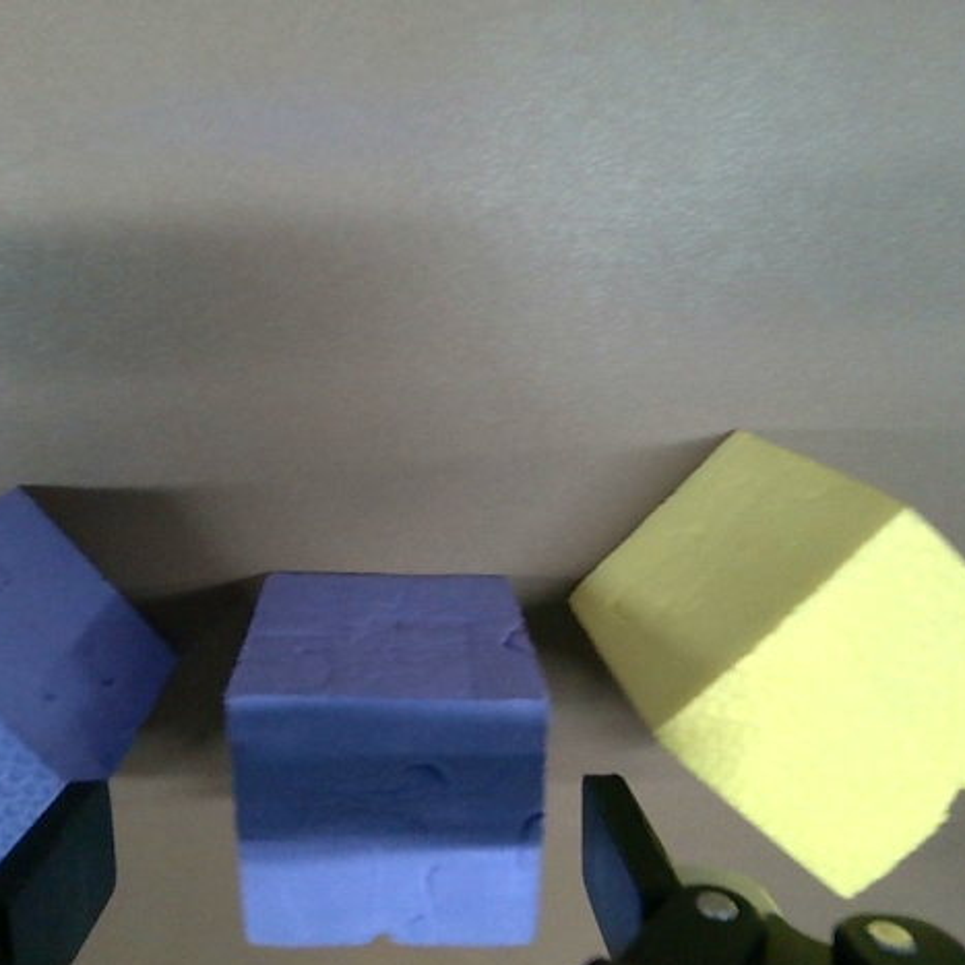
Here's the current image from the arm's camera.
**Question:** If the arm slides the yellow block located at (813, 649) to the right in the image, does that move it away from or toward the blue block located at (389, 697)?
**Answer:** Away from.

**Question:** Suppose the blue block located at (389, 697) is pushed on its left side, camera view. Does it slide toward the yellow block located at (813, 649)?
**Answer:** Yes.

